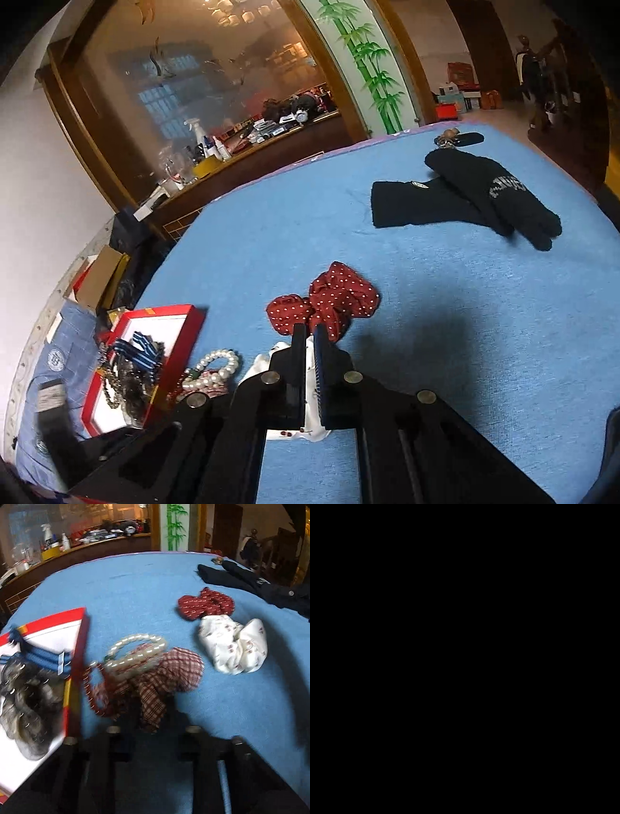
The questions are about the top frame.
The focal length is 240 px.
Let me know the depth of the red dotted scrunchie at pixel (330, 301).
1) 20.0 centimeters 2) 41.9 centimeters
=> 1) 20.0 centimeters
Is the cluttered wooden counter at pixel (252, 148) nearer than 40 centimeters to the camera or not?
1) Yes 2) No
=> 2) No
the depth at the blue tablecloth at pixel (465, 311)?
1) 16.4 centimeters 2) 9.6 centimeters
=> 1) 16.4 centimeters
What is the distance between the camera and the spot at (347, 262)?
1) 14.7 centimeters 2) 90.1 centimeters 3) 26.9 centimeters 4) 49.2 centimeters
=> 3) 26.9 centimeters
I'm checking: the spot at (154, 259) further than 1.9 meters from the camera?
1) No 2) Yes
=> 1) No
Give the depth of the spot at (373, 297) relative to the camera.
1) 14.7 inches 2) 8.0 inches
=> 2) 8.0 inches
